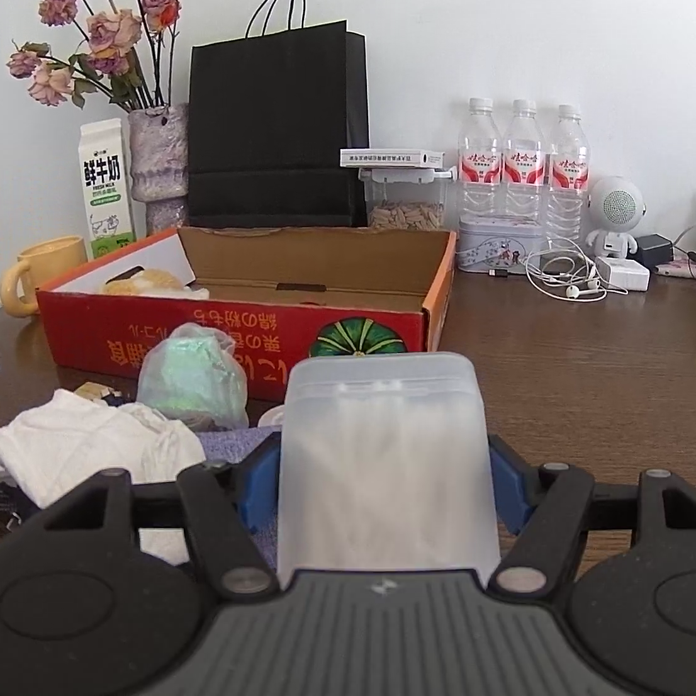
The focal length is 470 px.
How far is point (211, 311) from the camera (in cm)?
27.5
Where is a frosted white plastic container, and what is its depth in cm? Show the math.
Pixel: (386, 484)
Edge pixels: (281, 468), (490, 469)
Span in the image = sqrt((490 - 281)**2 + (469 - 468)**2) = 209 px
Physical span ~ 5.5 cm
Depth = focal length * physical span / span in the image = 470 * 5.5 / 209 = 12.4 cm
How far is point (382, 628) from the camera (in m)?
0.047
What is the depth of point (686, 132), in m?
0.556
